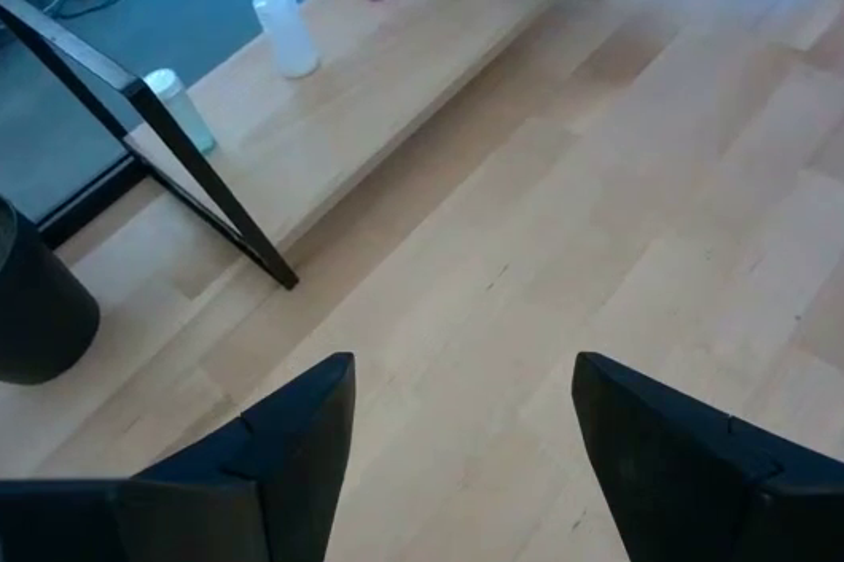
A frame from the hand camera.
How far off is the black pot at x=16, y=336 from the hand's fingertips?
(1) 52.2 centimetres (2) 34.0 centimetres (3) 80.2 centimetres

2

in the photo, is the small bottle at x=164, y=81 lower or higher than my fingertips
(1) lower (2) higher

2

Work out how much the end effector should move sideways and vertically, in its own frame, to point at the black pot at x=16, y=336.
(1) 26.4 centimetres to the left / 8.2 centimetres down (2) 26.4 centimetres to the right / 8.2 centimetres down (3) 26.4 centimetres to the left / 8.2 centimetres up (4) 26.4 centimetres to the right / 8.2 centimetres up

1

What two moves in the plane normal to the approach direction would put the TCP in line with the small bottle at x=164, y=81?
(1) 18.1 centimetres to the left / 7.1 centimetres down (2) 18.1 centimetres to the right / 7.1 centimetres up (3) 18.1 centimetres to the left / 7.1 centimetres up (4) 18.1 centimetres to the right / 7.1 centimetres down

3

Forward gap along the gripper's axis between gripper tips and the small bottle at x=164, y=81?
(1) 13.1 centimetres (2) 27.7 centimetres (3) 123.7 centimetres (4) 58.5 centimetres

2

